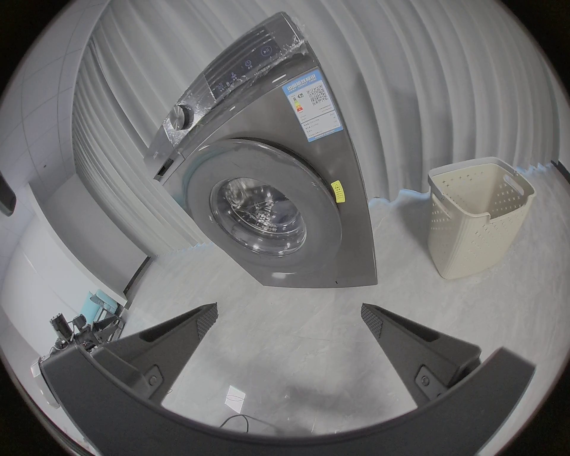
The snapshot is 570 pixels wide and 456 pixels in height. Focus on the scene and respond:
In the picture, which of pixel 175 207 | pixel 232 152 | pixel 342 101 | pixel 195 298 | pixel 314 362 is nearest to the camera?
pixel 232 152

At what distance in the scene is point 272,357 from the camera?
1.774 ft

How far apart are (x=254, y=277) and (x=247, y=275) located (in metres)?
0.259

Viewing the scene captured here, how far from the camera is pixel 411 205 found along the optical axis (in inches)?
29.42

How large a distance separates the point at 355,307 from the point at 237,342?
2.000ft

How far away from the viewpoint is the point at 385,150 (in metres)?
0.667

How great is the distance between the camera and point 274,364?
0.512 meters

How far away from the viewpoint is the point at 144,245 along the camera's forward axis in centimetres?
228.9

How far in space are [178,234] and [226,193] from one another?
1.773 metres

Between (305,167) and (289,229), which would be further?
(289,229)

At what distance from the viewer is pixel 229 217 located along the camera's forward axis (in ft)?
1.724

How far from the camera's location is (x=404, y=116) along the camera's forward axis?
54.4 centimetres

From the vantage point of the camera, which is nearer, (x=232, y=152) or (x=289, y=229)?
(x=232, y=152)

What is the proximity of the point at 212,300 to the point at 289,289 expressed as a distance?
623mm

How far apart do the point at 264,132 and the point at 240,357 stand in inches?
35.34

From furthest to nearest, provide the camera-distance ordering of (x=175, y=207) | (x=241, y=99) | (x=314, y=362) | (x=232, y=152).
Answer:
(x=175, y=207), (x=314, y=362), (x=232, y=152), (x=241, y=99)

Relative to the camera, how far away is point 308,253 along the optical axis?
0.504 meters

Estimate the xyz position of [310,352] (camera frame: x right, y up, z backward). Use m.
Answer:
(0.099, -0.496, -0.498)

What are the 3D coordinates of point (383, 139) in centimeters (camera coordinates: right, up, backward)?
(49.4, 44.2, -63.6)

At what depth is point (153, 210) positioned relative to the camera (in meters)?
1.526

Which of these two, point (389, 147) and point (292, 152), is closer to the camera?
point (292, 152)

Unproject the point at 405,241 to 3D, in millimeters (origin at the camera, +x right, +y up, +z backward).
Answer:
(582, -68, -634)

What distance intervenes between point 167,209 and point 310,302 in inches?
67.19
